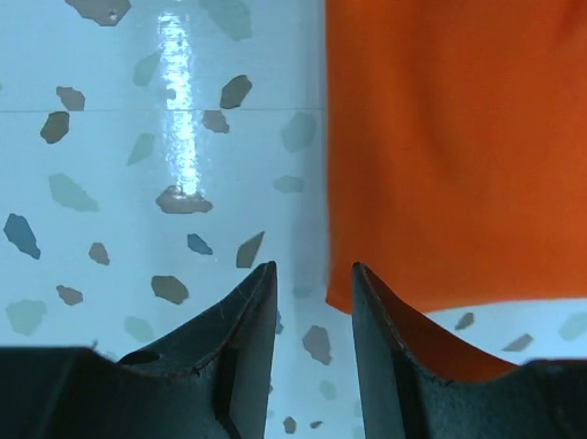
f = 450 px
- remaining gripper advance to the orange cloth at [503, 67]?
(a) 0.119 m
(b) 0.055 m
- (b) 0.055 m
- Where is the orange cloth at [503, 67] left-right relative to the gripper fingers, and how far?
(a) left: 0.064 m
(b) right: 0.064 m
- (b) right: 0.064 m
